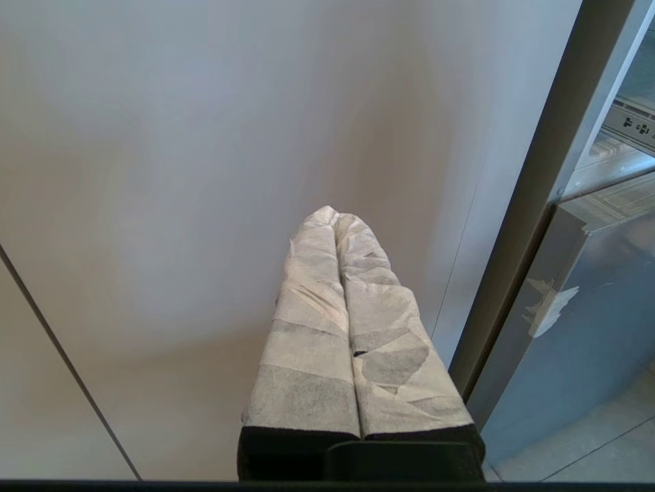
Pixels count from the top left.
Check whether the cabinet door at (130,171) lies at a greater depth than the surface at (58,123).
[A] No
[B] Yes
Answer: B
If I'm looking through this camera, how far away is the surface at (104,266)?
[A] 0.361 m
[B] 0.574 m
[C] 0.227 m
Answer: A
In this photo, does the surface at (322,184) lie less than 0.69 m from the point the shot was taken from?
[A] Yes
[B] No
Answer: A
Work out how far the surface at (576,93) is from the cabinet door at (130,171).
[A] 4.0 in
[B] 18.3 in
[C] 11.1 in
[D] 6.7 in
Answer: B
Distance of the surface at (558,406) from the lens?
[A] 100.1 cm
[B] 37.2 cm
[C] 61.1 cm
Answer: A
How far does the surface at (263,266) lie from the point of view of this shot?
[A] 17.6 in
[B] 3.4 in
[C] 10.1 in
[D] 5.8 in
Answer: A
